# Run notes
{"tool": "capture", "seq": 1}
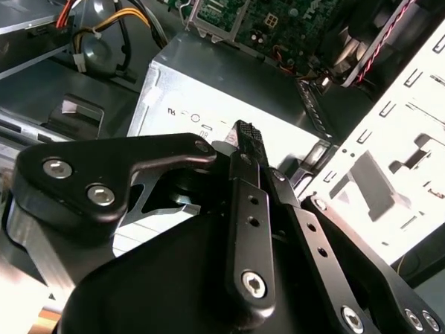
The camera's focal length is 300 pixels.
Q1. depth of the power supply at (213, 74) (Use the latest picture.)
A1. About 8.7 in.

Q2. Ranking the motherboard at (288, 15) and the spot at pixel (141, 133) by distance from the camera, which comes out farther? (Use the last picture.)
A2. I'd go with the motherboard at (288, 15).

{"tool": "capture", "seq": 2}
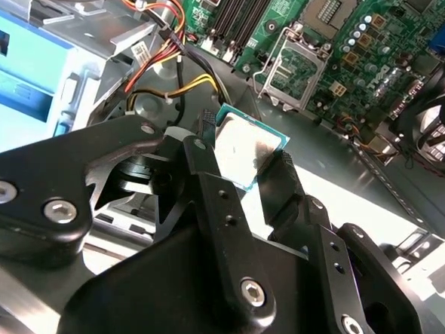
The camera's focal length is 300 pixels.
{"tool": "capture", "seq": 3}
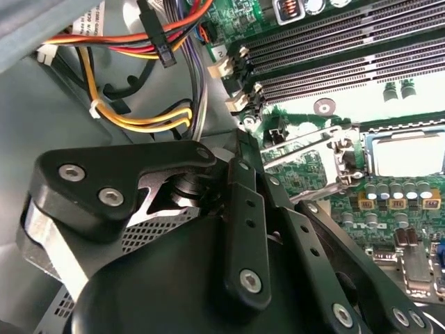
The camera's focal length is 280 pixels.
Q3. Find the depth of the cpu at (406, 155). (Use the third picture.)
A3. Roughly 5.8 in.

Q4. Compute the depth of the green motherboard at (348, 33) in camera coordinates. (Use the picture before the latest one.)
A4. I'd say 10.9 in.

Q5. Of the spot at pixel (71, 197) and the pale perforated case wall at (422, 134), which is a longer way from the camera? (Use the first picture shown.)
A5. The more distant is the pale perforated case wall at (422, 134).

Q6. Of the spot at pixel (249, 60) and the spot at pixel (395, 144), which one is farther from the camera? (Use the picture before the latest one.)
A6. Looks like the spot at pixel (249, 60).

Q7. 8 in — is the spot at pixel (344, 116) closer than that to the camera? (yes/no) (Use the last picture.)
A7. Yes.

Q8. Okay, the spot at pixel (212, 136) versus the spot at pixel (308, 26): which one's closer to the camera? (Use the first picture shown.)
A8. The spot at pixel (212, 136) is closer to the camera.

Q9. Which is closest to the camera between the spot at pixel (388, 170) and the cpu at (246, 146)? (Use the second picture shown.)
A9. The cpu at (246, 146) is in front.

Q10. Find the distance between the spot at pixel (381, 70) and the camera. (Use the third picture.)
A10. Roughly 4.7 in.

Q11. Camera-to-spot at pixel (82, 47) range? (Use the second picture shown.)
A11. Approximately 5.8 in.

